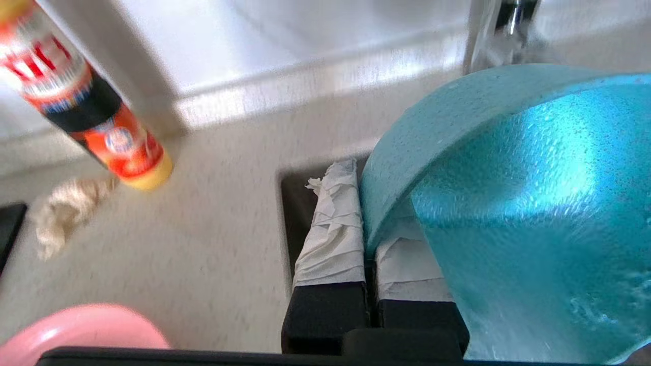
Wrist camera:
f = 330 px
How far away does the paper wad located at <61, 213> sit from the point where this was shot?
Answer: Roughly 369 mm
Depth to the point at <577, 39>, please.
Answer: Roughly 389 mm
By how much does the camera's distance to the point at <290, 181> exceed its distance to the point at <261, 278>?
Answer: Roughly 57 mm
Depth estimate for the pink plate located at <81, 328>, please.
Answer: Roughly 267 mm
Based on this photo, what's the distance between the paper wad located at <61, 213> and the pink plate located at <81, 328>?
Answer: Roughly 165 mm
